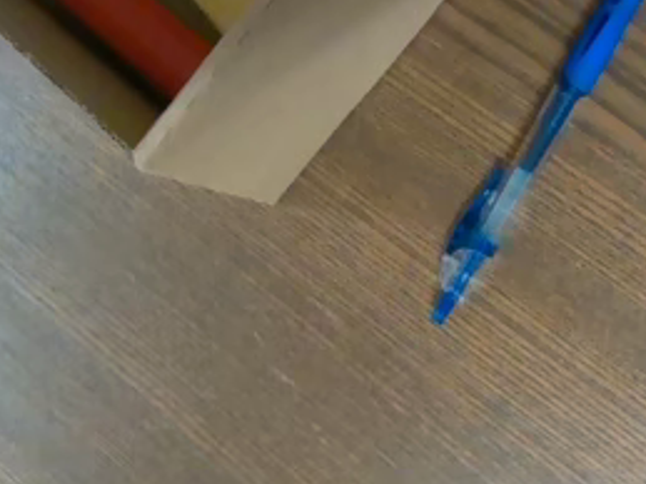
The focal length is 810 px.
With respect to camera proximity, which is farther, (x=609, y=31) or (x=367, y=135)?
(x=367, y=135)

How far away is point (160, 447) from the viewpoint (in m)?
0.305

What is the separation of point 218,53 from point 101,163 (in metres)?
0.139

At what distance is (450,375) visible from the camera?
275mm

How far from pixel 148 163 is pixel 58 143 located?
13.8 centimetres

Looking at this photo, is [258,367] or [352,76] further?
[258,367]

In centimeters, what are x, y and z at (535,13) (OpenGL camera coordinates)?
(7.2, 7.7, -27.3)

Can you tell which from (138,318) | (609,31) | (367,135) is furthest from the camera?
(138,318)

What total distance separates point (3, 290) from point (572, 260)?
218mm

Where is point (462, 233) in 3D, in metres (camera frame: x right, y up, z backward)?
(0.048, 0.003, -0.273)

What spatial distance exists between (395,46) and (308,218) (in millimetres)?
67

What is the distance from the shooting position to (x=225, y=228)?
0.301m

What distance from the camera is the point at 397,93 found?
28.5 centimetres

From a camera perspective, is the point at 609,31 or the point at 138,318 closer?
the point at 609,31

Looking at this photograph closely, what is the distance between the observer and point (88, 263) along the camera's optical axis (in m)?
0.316

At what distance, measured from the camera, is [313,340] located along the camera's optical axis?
0.290 meters

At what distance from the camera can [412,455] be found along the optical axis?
278mm

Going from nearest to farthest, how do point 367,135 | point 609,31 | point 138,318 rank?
point 609,31
point 367,135
point 138,318

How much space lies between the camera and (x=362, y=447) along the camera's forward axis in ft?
0.928

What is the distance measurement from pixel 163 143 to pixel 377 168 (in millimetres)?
105

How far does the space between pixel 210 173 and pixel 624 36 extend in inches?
5.64

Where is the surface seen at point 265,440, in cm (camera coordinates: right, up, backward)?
(-2.0, -7.2, -29.3)

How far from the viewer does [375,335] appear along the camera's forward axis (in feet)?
0.930
